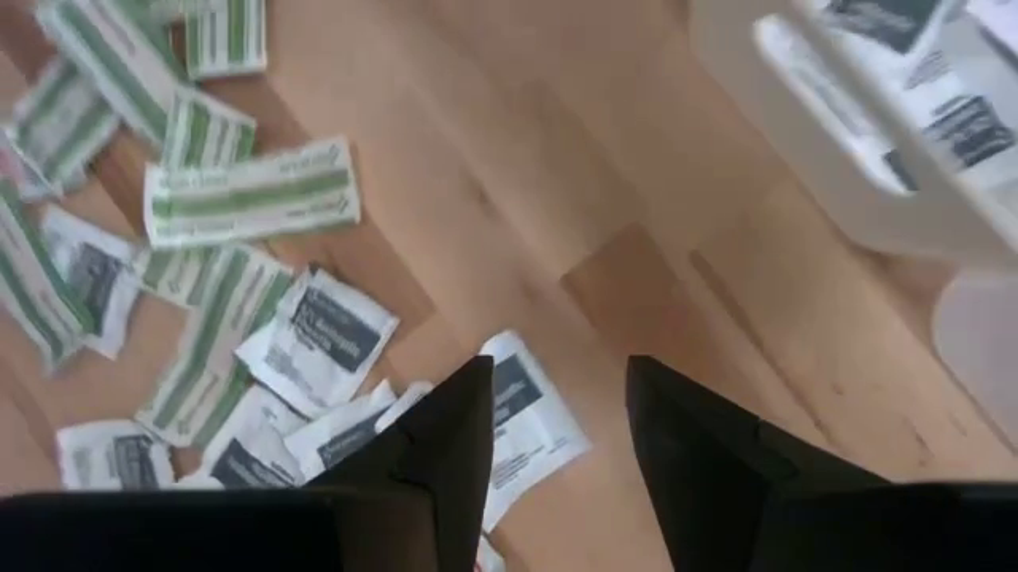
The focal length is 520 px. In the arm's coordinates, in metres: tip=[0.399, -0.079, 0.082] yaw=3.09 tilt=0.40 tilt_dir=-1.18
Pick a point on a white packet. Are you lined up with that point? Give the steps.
White packet: pixel (517, 417)
Where the gripper would land: (590, 338)
Offset right in the image ≈ -0.027 m
Offset up in the image ≈ -0.030 m
Image right, in the arm's axes = (cos(yaw), sin(yaw)) = (cos(3.09), sin(3.09)) = (-0.999, 0.052)
Image up, in the arm's axes = (-sin(yaw), cos(yaw)) = (-0.052, -0.999)
Move = offset right · image right + offset up · image up = -0.027 · (-0.999, 0.052) + (-0.030) · (-0.052, -0.999) = (0.029, 0.029) m
Target = tip + move = (0.399, -0.079) + (0.029, 0.029) = (0.428, -0.050) m
Length of the move = √(0.029² + 0.029²) = 0.041 m
Lined up (within 0.02 m)? 0.041 ≥ 0.02, so no
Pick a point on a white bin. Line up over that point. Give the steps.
White bin: pixel (891, 143)
Where the gripper would land: (590, 338)
Offset right in the image ≈ 0.068 m
Offset up in the image ≈ 0.050 m
Image right, in the arm's axes = (cos(yaw), sin(yaw)) = (cos(3.09), sin(3.09)) = (-0.999, 0.052)
Image up, in the arm's axes = (-sin(yaw), cos(yaw)) = (-0.052, -0.999)
Move = offset right · image right + offset up · image up = 0.068 · (-0.999, 0.052) + 0.050 · (-0.052, -0.999) = (-0.071, -0.046) m
Target = tip + move = (0.399, -0.079) + (-0.071, -0.046) = (0.328, -0.125) m
Length of the move = √((-0.071)² + (-0.046)²) = 0.085 m
Lined up already (within 0.02 m)? 0.085 ≥ 0.02, so no
